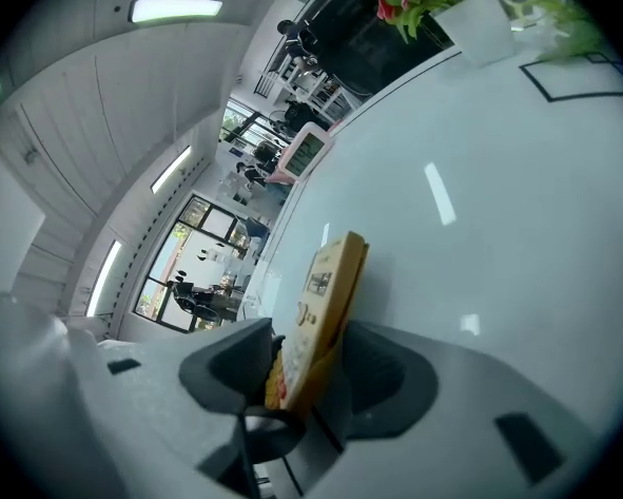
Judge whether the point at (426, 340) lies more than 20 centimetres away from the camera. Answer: Nope.
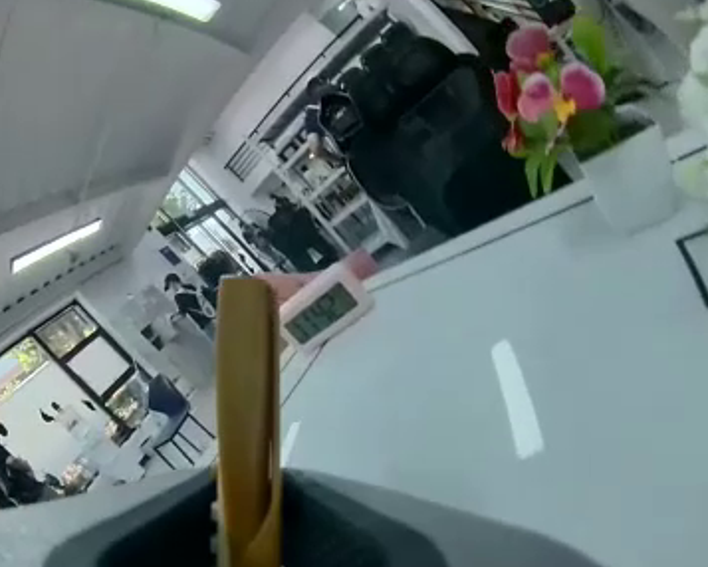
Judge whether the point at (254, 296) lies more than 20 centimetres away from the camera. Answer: Nope.
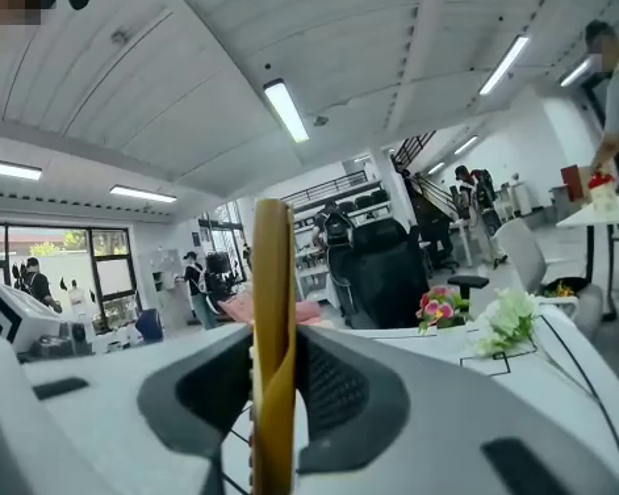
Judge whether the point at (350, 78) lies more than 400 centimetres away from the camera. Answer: Nope.
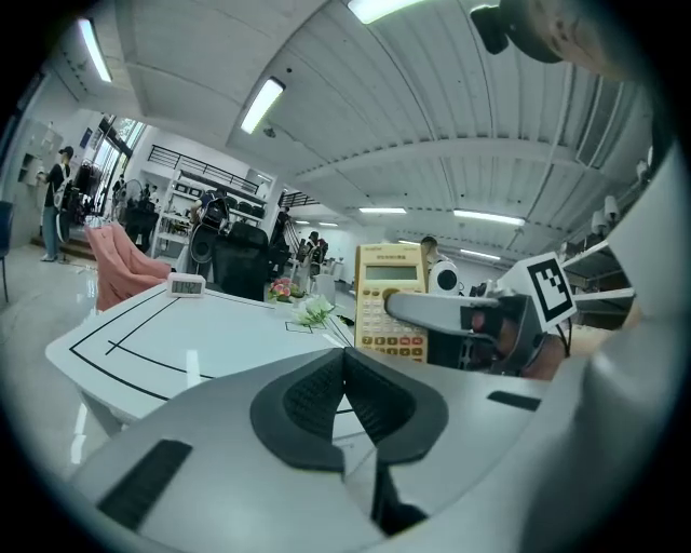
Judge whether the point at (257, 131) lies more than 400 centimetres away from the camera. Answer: Nope.
